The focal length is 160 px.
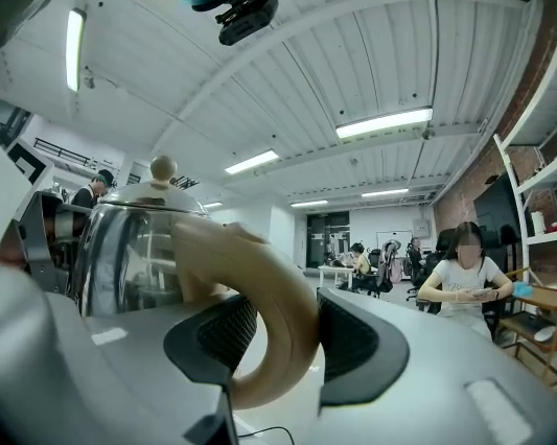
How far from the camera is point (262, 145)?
2.753 metres

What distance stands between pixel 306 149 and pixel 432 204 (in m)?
4.386

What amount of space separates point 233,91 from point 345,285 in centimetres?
364.5

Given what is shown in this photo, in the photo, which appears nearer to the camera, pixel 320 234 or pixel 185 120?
pixel 185 120

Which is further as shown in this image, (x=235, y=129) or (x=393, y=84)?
(x=235, y=129)

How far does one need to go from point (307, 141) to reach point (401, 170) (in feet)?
7.976

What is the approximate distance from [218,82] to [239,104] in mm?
555

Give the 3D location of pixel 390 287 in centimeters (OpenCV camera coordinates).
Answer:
(183.9, 111.9, 219.0)

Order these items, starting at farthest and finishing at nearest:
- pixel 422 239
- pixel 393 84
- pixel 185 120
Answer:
pixel 422 239, pixel 185 120, pixel 393 84

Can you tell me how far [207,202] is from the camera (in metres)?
5.850

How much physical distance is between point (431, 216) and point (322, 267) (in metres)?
4.204

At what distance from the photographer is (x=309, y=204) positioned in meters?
4.618

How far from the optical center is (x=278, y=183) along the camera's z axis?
439.7 cm

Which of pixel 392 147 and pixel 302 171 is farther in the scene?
pixel 302 171

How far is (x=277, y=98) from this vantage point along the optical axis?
171.9cm

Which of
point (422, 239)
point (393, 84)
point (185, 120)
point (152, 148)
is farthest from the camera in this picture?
point (422, 239)

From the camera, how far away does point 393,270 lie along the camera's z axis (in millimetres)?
2227

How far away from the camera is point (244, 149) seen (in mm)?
2916

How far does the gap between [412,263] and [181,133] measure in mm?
5231

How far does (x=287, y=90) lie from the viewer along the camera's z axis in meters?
1.577

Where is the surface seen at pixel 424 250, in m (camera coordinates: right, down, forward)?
(4.388, 0.908, 3.665)

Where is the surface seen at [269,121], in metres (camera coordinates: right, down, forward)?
(-0.160, -1.529, 2.142)

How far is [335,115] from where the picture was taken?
1.878 m
